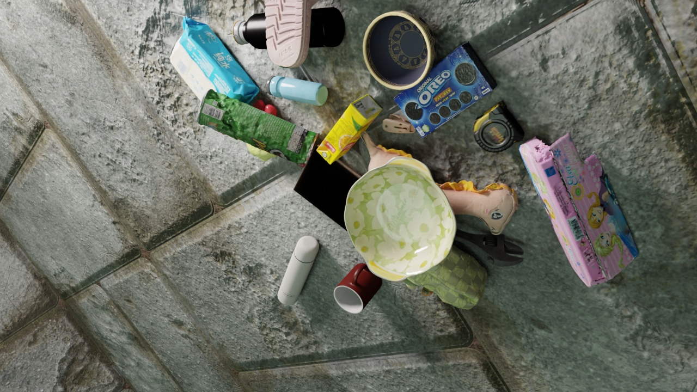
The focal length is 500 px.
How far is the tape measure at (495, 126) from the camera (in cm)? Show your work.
Edges: (477, 144), (515, 118)
Real size ~ 6.9 cm
Size in pixels = sqrt((515 - 477)**2 + (144 - 118)**2) = 46 px
Distance = focal length * real size / size in pixels = 500 * 6.9 / 46 = 75.0 cm
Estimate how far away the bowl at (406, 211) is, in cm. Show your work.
Edges: (370, 170), (425, 272)
Real size ~ 19.2 cm
Size in pixels = sqrt((425 - 370)**2 + (272 - 170)**2) = 116 px
Distance = focal length * real size / size in pixels = 500 * 19.2 / 116 = 82.8 cm
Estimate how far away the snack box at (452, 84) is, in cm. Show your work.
Edges: (405, 116), (482, 62)
Real size ~ 14.5 cm
Size in pixels = sqrt((482 - 405)**2 + (116 - 62)**2) = 94 px
Distance = focal length * real size / size in pixels = 500 * 14.5 / 94 = 77.1 cm
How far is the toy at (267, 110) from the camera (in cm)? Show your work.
Edges: (263, 101), (259, 158)
Real size ~ 11.8 cm
Size in pixels = sqrt((263 - 259)**2 + (158 - 101)**2) = 57 px
Distance = focal length * real size / size in pixels = 500 * 11.8 / 57 = 103.5 cm
